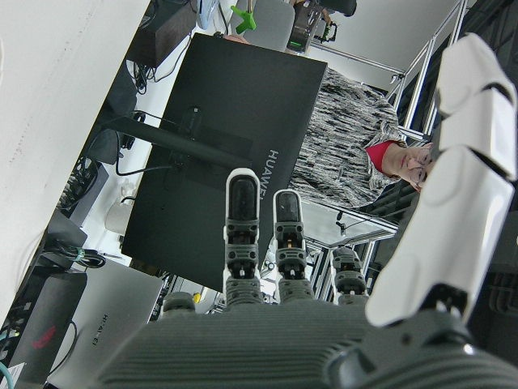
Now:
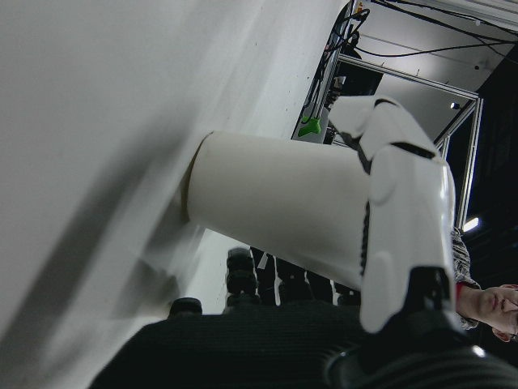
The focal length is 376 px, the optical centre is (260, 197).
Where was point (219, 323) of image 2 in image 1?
on the gripper
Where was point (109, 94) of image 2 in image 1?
out of view
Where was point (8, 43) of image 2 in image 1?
out of view
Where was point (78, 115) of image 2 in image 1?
out of view
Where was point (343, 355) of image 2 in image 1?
on the gripper
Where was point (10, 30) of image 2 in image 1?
out of view
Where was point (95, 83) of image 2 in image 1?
out of view
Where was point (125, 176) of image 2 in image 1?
out of view
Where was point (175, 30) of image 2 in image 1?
out of view
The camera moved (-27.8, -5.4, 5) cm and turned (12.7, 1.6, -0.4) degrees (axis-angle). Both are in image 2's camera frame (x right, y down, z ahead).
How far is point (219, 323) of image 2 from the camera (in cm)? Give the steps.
Same point in image 1: it moves with the camera, so can't triangulate
Depth ≈ 9.2 cm
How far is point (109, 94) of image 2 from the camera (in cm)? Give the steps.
Same point in image 1: out of view, so can't triangulate
Depth ≈ 10.6 cm
